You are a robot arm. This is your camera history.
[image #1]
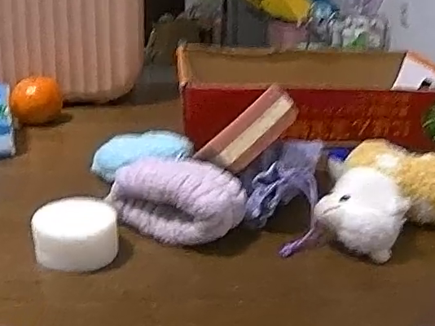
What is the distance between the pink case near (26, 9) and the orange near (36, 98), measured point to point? Approx. 12.5 centimetres.
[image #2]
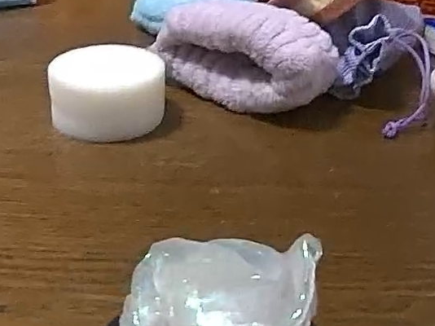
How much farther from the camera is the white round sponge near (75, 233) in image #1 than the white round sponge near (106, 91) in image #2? 11.5 centimetres.
